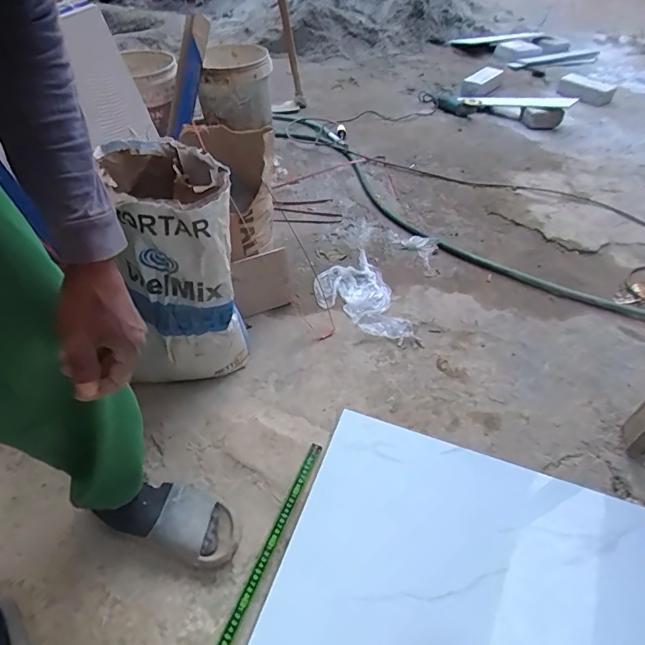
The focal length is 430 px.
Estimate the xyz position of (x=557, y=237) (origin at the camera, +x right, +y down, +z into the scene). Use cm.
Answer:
(86.7, -31.5, 158.9)

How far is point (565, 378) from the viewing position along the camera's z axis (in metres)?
1.14

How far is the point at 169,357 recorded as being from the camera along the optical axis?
93.8 cm

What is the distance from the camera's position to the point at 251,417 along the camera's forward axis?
975mm

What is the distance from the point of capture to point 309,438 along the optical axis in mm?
939

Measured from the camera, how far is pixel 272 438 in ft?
3.08

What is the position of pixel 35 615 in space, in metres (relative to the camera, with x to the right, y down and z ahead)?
(-0.493, 0.502, 0.737)

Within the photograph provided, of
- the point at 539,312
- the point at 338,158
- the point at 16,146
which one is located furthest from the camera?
the point at 338,158

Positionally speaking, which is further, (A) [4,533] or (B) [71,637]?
(A) [4,533]

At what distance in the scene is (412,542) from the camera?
2.614ft

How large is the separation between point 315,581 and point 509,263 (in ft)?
3.55

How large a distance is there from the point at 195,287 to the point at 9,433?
394 millimetres

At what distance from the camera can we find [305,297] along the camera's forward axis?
49.33 inches

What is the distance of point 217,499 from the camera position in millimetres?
827

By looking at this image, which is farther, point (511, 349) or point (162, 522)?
point (511, 349)

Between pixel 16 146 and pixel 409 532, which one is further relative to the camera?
pixel 409 532

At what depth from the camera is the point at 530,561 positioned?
77.6 centimetres

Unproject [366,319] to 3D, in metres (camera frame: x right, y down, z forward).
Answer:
(0.124, -0.008, 1.216)

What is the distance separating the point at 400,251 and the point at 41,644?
1287 mm

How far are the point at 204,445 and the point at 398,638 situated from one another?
0.51 metres

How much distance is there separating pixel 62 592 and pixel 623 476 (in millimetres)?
1122

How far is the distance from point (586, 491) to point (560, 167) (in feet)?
5.21

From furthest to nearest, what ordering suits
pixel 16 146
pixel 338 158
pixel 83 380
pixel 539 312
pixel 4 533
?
pixel 338 158 > pixel 539 312 > pixel 4 533 > pixel 83 380 > pixel 16 146
